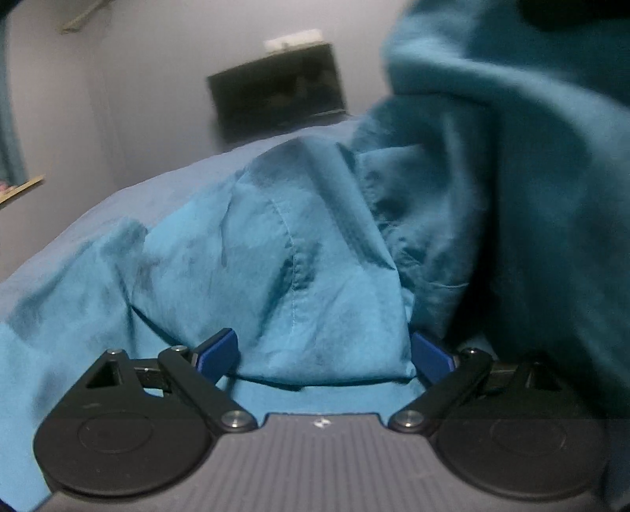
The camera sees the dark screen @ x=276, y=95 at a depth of 150 cm.
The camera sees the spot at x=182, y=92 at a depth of 162 cm.
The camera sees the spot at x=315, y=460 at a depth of 5 cm.
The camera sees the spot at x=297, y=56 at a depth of 137 cm.
